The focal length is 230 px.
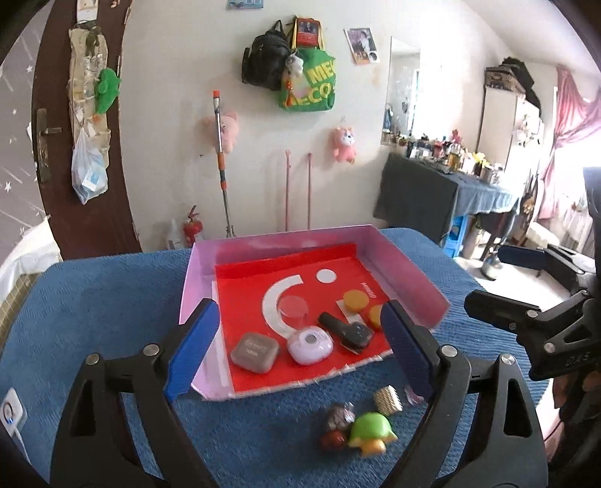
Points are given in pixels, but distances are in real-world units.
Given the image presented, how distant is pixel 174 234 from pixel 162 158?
0.490m

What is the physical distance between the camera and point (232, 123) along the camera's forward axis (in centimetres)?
112.2

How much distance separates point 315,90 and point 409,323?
1.296 metres

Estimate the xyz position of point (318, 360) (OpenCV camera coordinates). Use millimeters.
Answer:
(23, 139, 241)

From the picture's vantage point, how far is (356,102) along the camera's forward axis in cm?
130.7

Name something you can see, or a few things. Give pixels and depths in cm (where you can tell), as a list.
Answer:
- clear cup (293, 309)
- green turtle toy (371, 433): 14.8 cm
- gold block (388, 399): 18.7 cm
- mop (222, 158): 115.3 cm
- black brush (348, 330): 27.1 cm
- red floor (240, 293): 34.1 cm

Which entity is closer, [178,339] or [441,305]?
[178,339]

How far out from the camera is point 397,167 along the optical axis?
1.479 m

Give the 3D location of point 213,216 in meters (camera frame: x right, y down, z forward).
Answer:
(-0.554, -0.154, 1.443)

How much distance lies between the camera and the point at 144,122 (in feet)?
3.306

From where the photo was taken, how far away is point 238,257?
367 mm

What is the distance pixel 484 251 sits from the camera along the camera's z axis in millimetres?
1687

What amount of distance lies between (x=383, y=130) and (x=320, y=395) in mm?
1679

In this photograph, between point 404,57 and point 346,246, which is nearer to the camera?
point 346,246

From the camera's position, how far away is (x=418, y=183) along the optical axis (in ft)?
4.278

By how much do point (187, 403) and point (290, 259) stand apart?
0.895 ft

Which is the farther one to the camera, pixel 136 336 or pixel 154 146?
pixel 154 146

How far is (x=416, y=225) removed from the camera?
54.16 inches
